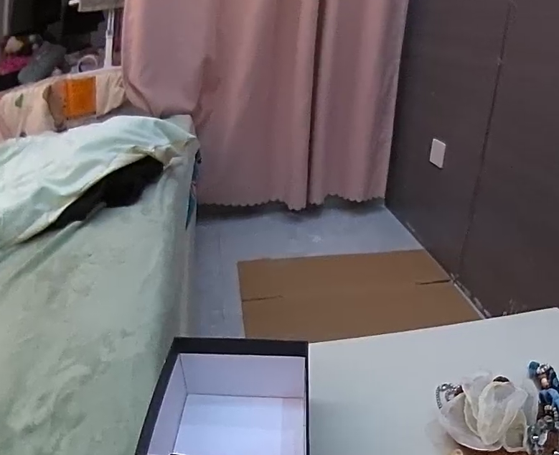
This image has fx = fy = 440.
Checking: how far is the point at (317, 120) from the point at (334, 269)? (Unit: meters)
about 0.60 m
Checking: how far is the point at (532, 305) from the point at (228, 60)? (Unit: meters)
about 1.29 m
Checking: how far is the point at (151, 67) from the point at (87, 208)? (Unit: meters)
about 0.89 m
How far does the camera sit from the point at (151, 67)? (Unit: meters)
about 1.42 m
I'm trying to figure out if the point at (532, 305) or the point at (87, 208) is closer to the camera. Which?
the point at (87, 208)
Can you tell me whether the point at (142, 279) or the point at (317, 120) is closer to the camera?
the point at (142, 279)
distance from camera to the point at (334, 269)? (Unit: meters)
about 1.42 m
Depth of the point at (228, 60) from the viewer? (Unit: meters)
about 1.55 m
